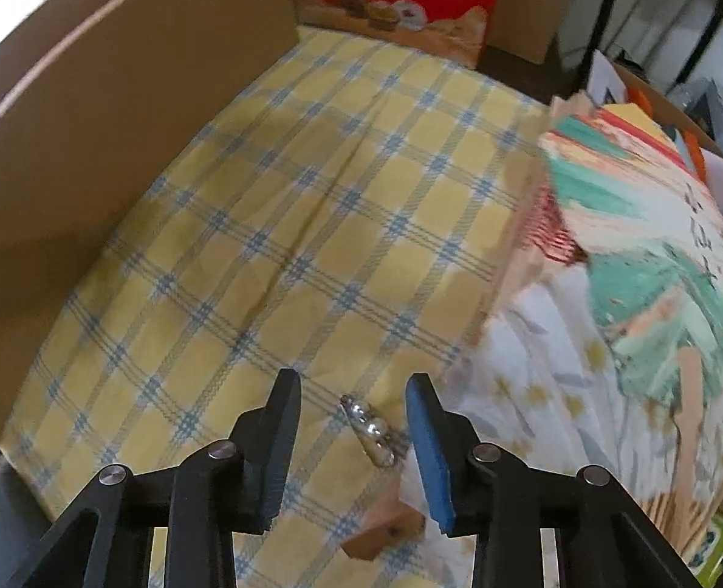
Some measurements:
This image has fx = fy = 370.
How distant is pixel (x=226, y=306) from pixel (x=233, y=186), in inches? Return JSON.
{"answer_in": 3}
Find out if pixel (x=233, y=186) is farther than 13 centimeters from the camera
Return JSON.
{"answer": true}
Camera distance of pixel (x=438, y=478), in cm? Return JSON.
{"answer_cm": 7}
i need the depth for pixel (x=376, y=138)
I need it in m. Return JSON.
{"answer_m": 0.21}
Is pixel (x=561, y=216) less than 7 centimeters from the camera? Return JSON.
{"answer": false}
